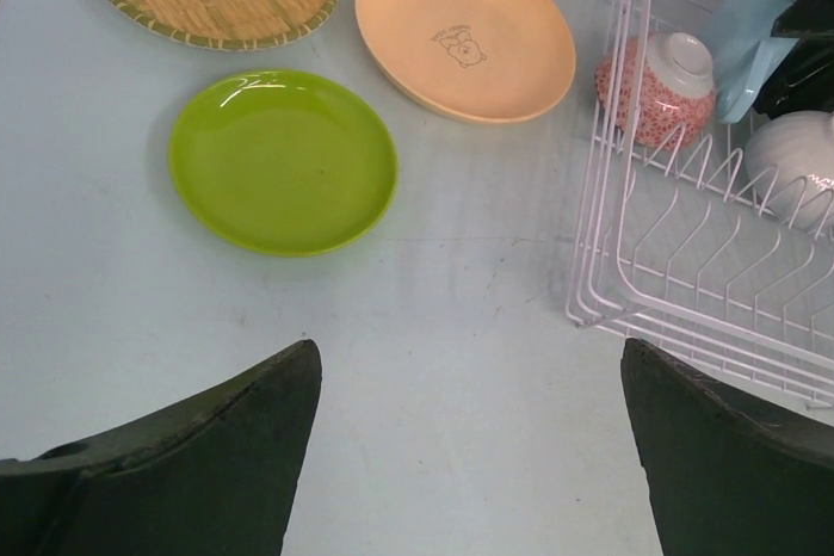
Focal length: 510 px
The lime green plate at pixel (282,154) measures 15.0 cm across.
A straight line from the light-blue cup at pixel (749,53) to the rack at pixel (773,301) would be 22.5 cm long.
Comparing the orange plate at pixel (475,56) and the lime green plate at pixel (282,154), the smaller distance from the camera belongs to the lime green plate.
